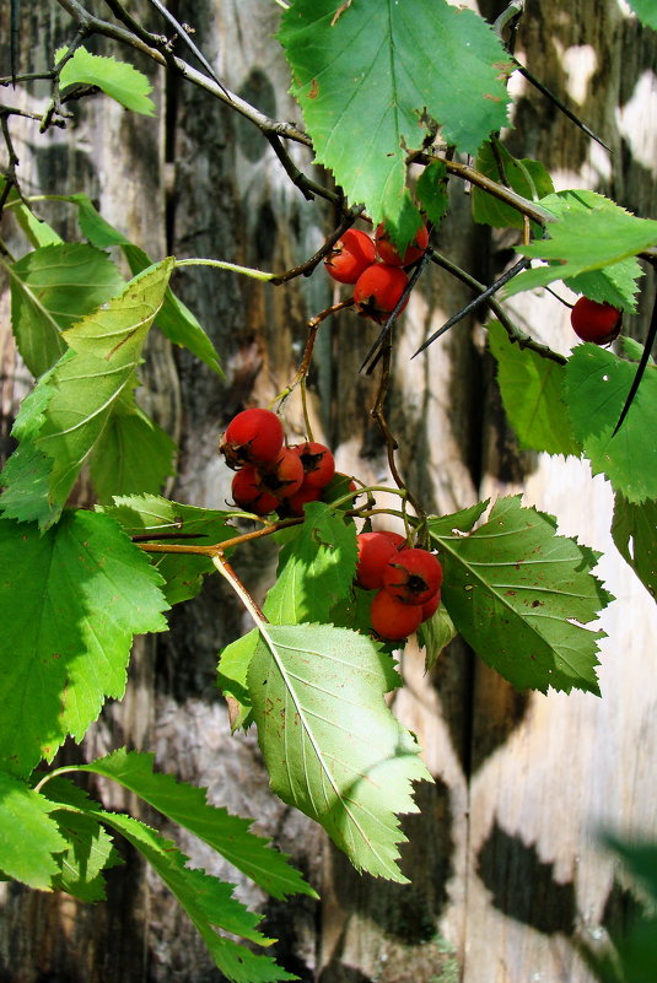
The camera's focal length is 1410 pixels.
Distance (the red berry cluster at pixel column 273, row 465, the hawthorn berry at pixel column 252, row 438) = 0.9 centimeters
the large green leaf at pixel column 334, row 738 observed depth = 32.6 centimeters
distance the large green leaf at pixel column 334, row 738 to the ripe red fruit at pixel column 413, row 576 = 4.2 centimeters
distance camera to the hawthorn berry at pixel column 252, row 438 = 34.1 centimeters
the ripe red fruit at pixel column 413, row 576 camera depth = 32.9 centimeters
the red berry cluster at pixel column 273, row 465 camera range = 34.5 centimeters
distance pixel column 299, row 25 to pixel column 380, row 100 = 2.5 centimeters
